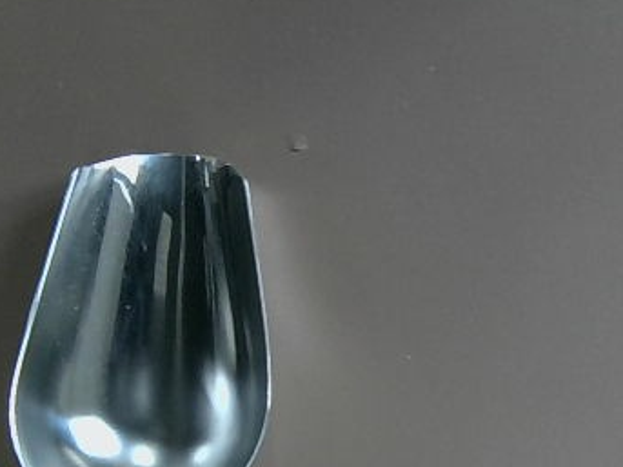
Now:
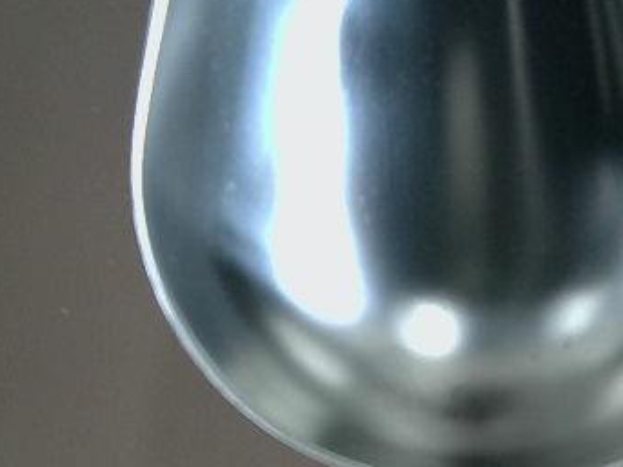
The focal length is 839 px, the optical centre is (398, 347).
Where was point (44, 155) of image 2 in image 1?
out of view
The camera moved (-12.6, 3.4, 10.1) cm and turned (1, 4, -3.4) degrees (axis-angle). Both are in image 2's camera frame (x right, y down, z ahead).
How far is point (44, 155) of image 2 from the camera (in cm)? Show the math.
Match in image 1: out of view, so can't triangulate
Depth by eye ≈ 23.9 cm
